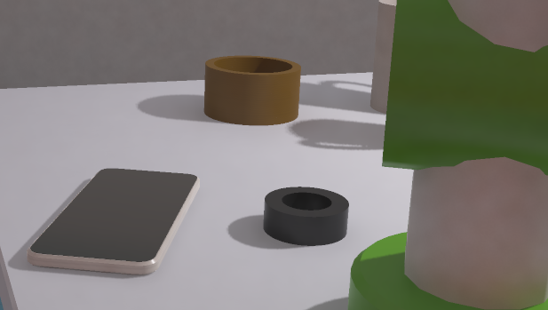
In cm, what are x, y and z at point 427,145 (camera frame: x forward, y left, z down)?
(34.4, -6.4, -0.4)

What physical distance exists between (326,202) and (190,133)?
0.225 meters

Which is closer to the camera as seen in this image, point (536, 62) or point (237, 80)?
point (536, 62)

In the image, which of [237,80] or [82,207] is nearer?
[82,207]

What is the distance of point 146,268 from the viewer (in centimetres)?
45.4

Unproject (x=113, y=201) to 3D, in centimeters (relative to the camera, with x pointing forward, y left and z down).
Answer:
(53.9, 10.5, 3.0)

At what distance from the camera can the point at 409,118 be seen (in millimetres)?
337

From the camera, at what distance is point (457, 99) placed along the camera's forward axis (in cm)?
32.9

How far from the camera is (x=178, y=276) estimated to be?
45.7 centimetres

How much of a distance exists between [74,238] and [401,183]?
0.854ft

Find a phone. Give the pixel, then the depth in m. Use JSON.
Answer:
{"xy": [117, 223], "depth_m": 0.504}

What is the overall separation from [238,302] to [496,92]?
181 millimetres

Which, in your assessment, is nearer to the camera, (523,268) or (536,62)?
(536,62)

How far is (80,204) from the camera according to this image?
20.86 inches

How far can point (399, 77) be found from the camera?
0.330 meters

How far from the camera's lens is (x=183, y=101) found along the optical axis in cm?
83.6

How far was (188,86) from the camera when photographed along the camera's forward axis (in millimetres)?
902

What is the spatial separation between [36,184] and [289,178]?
184 millimetres
